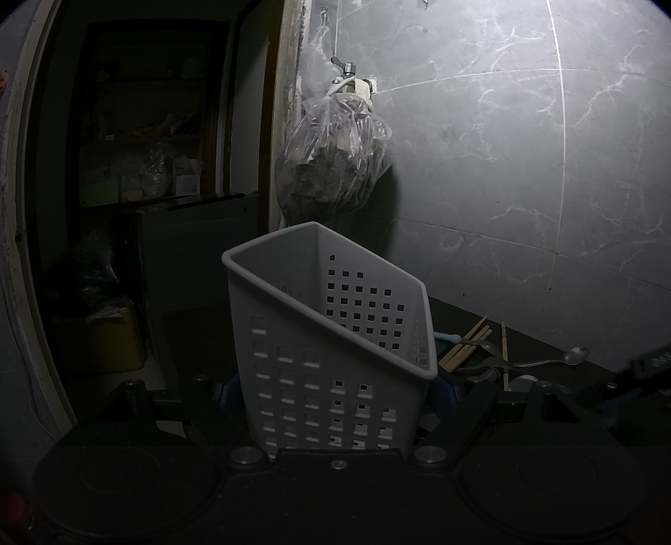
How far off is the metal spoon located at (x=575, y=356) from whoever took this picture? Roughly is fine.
355 millimetres.
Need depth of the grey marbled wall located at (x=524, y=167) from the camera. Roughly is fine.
415 millimetres.
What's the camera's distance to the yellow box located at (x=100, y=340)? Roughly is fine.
1241 millimetres.
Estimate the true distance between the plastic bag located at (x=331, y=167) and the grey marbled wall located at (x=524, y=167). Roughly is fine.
330 millimetres.
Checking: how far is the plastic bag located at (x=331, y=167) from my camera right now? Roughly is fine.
521 millimetres.
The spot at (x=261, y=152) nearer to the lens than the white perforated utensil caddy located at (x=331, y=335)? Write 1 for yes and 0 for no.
0
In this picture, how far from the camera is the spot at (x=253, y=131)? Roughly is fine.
1295 millimetres.
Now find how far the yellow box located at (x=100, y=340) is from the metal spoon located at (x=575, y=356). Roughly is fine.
1795 millimetres.
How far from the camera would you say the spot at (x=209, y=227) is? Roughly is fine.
1036 millimetres.
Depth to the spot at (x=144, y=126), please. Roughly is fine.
1437 millimetres.
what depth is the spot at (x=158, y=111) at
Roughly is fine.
1453 millimetres.
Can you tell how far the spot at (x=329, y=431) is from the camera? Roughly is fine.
122 millimetres.
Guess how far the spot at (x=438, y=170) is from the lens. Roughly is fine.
556 millimetres.
